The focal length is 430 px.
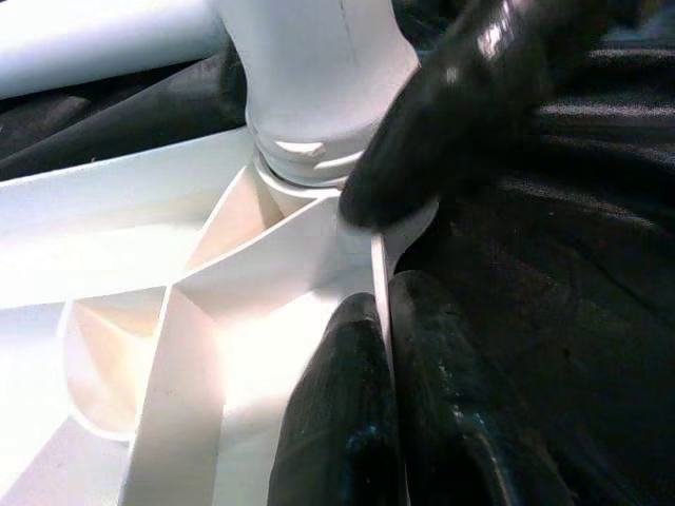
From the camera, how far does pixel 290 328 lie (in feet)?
0.438

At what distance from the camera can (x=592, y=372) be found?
0.325 feet

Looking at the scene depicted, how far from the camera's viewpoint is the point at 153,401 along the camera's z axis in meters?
0.101

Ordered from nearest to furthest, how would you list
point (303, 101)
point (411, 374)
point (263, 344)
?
point (411, 374) < point (303, 101) < point (263, 344)

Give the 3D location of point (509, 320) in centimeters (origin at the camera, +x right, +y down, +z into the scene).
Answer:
(4.2, 1.7, 10.8)

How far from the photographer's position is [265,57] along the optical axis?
0.290ft

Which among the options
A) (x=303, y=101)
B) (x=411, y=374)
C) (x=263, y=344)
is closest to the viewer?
(x=411, y=374)

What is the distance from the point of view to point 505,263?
0.378 feet

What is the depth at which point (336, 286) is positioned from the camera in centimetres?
13.5

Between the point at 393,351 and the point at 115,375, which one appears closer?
the point at 393,351

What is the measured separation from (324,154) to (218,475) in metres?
0.089

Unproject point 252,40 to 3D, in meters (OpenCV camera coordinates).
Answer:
(-0.018, -0.043, 0.087)

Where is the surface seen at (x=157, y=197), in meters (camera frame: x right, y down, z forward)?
(-0.071, -0.021, 0.165)

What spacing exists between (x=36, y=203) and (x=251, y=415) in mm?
126

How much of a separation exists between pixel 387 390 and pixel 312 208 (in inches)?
2.25

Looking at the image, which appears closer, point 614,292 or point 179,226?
point 614,292

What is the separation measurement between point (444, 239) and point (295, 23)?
0.222 feet

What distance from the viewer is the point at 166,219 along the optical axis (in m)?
0.172

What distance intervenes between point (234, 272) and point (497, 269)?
73 millimetres

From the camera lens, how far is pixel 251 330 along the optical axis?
0.137 meters

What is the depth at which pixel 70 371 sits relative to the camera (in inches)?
4.50

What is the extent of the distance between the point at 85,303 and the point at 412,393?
108 mm

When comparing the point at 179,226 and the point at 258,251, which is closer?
the point at 258,251
